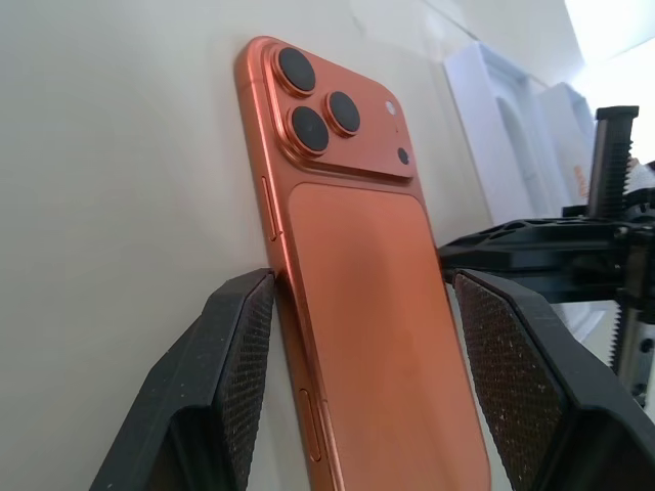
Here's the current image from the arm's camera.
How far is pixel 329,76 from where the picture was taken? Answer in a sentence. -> Seen from the camera, pixel 329,76 lies at a depth of 13.3 centimetres.
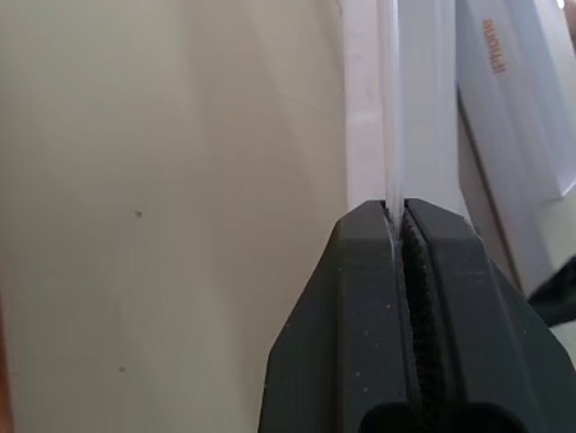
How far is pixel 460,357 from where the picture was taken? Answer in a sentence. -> Seen from the camera, pixel 460,357 lies at a depth of 6.2 centimetres.
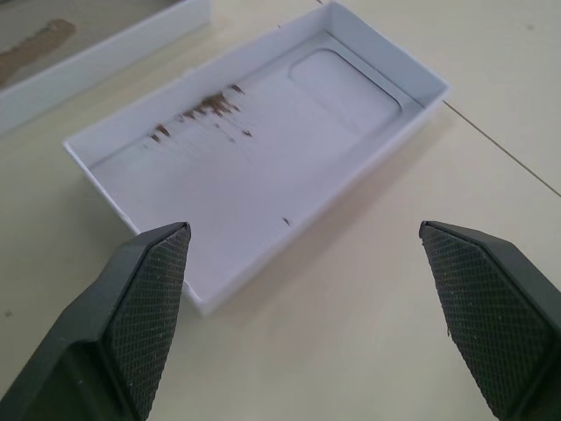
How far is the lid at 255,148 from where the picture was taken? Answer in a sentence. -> Seen from the camera, the lid at 255,148 lies at a depth of 27.5 centimetres.
